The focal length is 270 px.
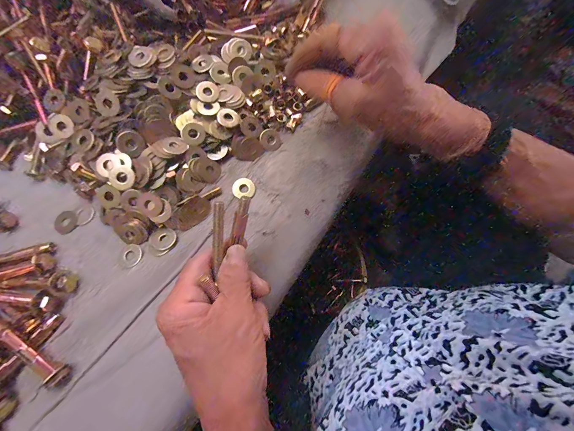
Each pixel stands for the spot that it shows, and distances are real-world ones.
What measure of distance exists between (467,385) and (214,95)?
0.297m

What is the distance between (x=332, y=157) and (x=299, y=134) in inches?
1.65

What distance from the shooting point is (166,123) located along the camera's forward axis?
245mm

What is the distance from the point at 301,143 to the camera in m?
0.273

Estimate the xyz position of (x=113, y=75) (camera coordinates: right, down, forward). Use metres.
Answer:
(-0.151, -0.122, 0.238)

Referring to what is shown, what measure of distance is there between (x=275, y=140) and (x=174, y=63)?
0.380 feet

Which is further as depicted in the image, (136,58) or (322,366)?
(322,366)

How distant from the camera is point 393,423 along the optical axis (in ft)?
0.624

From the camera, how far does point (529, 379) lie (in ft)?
0.544

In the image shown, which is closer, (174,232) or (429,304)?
(174,232)

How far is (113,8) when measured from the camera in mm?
261

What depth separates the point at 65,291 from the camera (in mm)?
226

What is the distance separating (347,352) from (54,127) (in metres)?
0.359

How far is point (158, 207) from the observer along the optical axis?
0.238 meters

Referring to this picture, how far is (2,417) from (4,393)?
0.015 metres

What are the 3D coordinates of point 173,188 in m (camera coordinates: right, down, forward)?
(-0.101, -0.024, 0.243)

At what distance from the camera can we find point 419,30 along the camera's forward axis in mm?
315

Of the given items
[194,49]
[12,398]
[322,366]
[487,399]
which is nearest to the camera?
[487,399]

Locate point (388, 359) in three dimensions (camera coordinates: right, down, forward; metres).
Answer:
(0.085, 0.121, 0.230)

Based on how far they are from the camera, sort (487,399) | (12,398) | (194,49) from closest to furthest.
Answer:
1. (487,399)
2. (12,398)
3. (194,49)

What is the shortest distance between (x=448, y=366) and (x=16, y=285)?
1.122 ft

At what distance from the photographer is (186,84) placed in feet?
0.837

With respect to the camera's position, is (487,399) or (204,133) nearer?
(487,399)
